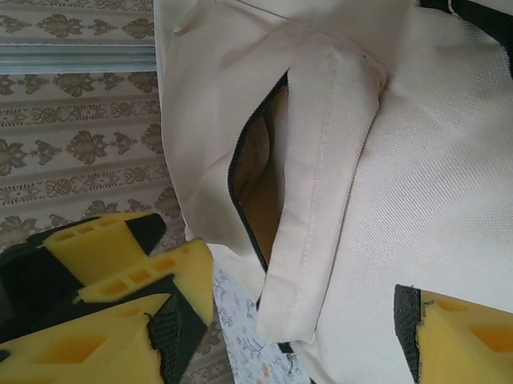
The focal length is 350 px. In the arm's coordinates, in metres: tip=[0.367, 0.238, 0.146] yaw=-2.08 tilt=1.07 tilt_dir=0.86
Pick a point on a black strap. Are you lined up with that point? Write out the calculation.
Black strap: at (496, 34)
Spot straight below the gripper: (478, 236)
Error right in the picture ≈ 0.001 m
Error up in the picture ≈ 0.073 m
Picture right, in the arm's axes = (cos(yaw), sin(yaw)) = (cos(-2.08), sin(-2.08)) = (-0.487, -0.873)
Picture up, in the arm's axes = (-sin(yaw), cos(yaw)) = (0.873, -0.487)
Move = error right × picture right + error up × picture up = 0.001 × (-0.487, -0.873) + 0.073 × (0.873, -0.487) = (0.063, -0.036) m
New position = tip + move = (0.367, 0.238) + (0.063, -0.036) = (0.430, 0.202) m
Distance to move = √(0.063² + (-0.036)²) = 0.073 m
Lined up (within 0.02 m)? 0.073 ≥ 0.02, so no
